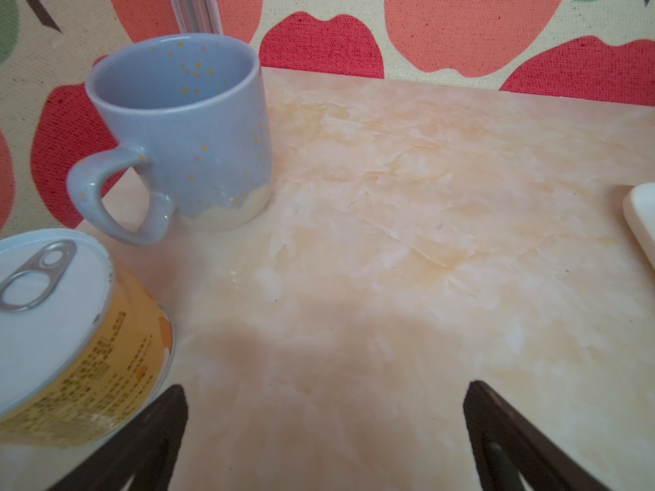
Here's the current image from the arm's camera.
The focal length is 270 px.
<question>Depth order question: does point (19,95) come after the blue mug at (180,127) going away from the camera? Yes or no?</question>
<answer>Yes.</answer>
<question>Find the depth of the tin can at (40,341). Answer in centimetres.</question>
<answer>9.7 cm.</answer>
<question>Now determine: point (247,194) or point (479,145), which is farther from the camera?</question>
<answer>Point (479,145).</answer>
